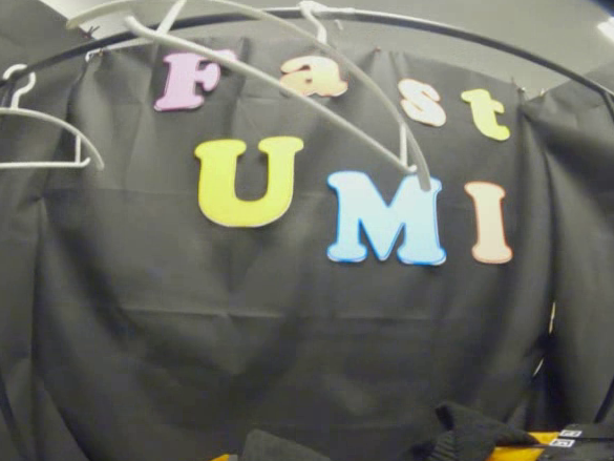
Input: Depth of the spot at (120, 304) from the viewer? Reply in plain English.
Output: The camera is 70.0 centimeters from the spot at (120, 304).
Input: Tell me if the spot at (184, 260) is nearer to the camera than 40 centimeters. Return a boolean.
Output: False
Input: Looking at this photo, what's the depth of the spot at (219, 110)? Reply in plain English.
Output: It's roughly 81.4 centimeters from the lens.
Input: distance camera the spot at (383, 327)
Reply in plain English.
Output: Approximately 78.3 centimeters.
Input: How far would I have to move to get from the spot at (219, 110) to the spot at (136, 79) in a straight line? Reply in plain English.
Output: Just about 30.6 centimeters.
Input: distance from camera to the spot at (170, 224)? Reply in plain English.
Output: It's roughly 75.4 centimeters from the lens.
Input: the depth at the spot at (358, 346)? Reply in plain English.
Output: Roughly 77.5 centimeters.
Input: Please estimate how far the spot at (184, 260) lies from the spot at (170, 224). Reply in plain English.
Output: Around 10.7 centimeters, point to point.
